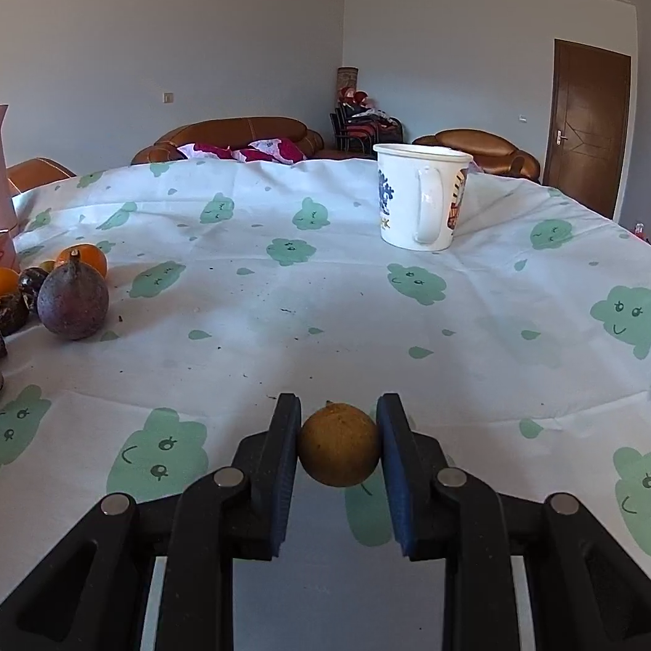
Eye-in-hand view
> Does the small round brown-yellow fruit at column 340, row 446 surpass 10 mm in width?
yes
